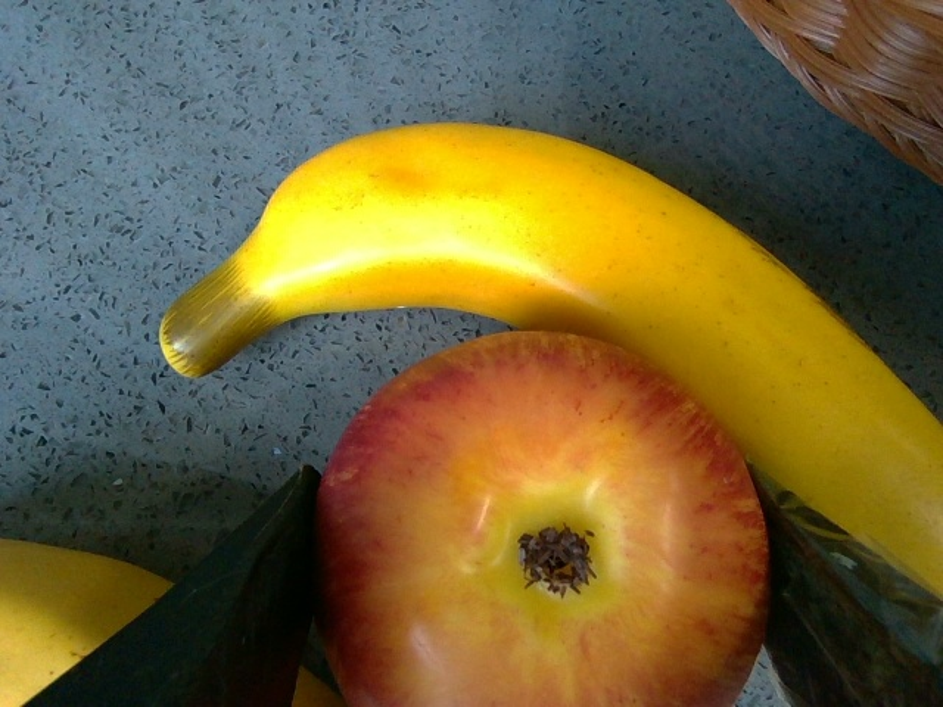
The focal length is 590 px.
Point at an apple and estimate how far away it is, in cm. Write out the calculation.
Position in the image: (541, 530)
Opposite edges: (317, 519), (762, 519)
Size in the image = 762 − 317 = 445 px
Actual size ≈ 6.0 cm
Distance = focal length × actual size / size in the image = 590 × 6.0 / 445 = 8.0 cm
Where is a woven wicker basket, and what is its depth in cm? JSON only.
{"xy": [865, 55], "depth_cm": 13.7}
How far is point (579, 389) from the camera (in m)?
0.078
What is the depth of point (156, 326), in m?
0.154
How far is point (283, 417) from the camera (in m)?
0.145
